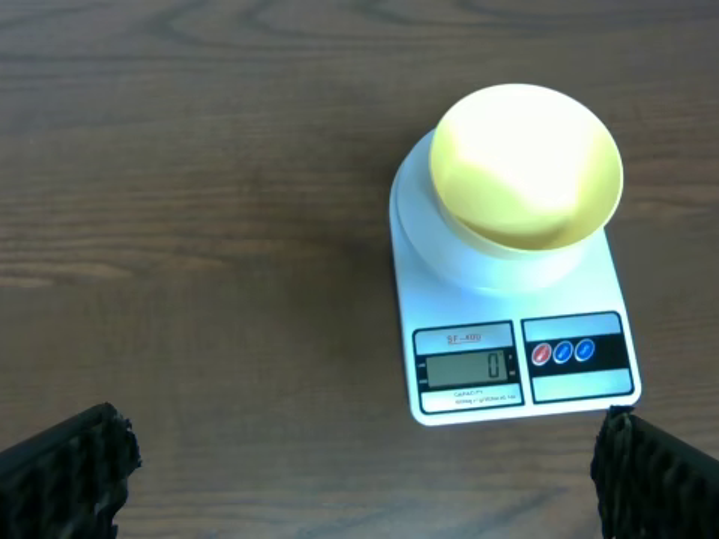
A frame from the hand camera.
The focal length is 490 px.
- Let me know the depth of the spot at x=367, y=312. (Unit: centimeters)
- Close to 35.4 cm.
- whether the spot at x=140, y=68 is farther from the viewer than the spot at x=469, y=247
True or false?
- True
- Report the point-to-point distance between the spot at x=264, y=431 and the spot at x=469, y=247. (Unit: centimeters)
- Straight line: 18.3 cm.
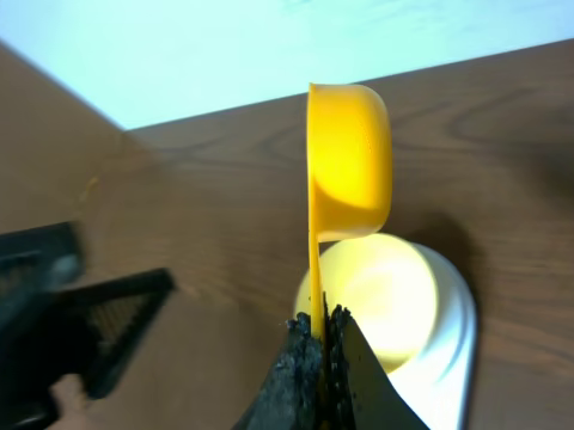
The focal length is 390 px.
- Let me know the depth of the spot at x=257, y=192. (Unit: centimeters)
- Close to 57.2 cm.
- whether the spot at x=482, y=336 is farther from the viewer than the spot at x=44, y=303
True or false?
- True
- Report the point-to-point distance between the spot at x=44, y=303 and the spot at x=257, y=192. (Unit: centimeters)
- Straight line: 43.8 cm.
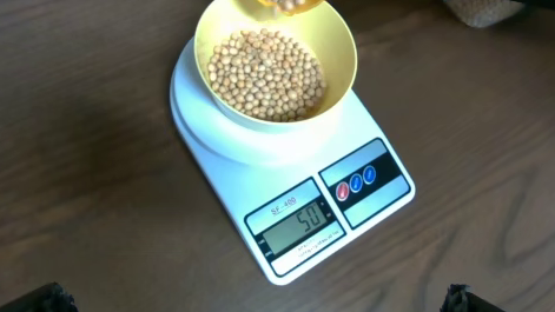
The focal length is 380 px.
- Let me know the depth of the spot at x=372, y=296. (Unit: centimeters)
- Close to 31.4 cm.
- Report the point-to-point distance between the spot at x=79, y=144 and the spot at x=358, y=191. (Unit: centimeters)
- Straight line: 23.8 cm.
